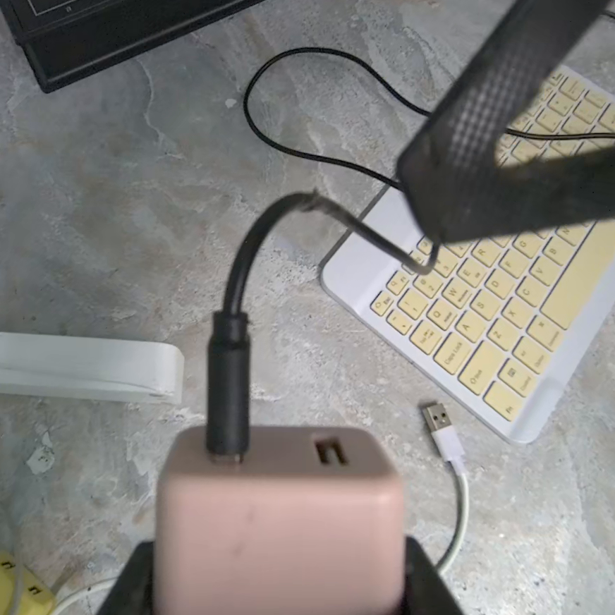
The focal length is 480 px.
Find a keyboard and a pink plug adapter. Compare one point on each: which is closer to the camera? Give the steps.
Keyboard: pixel (493, 322), depth ≈ 28.6 cm
Pink plug adapter: pixel (281, 545), depth ≈ 7.7 cm
Comparison: 7.7 < 28.6
Answer: pink plug adapter
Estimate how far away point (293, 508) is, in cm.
7.7
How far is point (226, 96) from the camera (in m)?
0.34
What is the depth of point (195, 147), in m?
0.33
